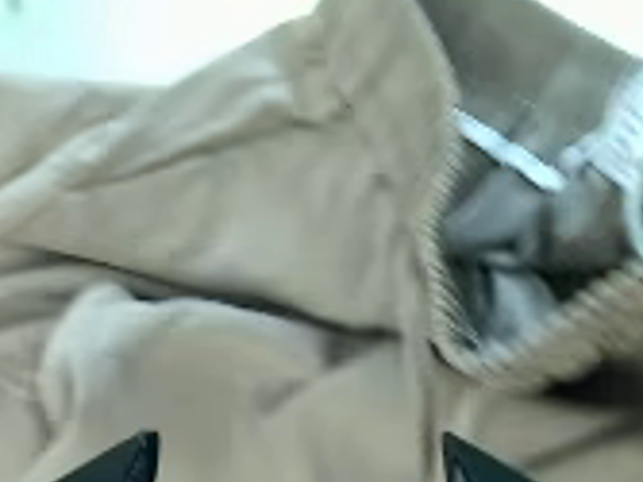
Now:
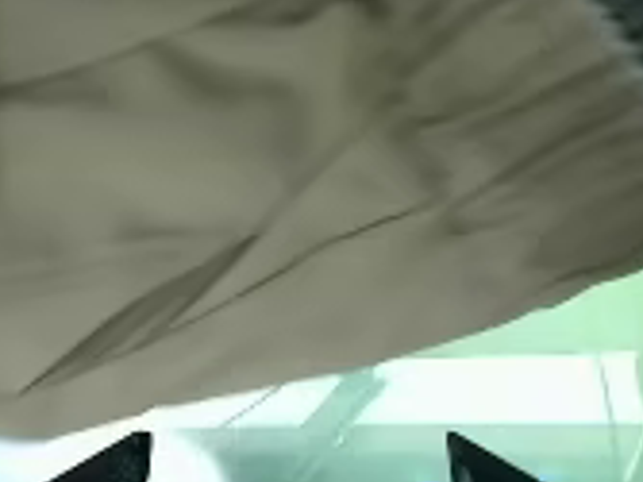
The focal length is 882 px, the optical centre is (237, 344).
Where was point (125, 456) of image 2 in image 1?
on the gripper
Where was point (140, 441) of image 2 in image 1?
on the gripper
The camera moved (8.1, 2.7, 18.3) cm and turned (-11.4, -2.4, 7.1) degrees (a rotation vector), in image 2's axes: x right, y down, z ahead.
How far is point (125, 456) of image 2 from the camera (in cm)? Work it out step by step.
Match in image 1: it moves with the camera, so can't triangulate
Depth ≈ 15.3 cm
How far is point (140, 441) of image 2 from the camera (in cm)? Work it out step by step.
Match in image 1: it moves with the camera, so can't triangulate
Depth ≈ 16.3 cm
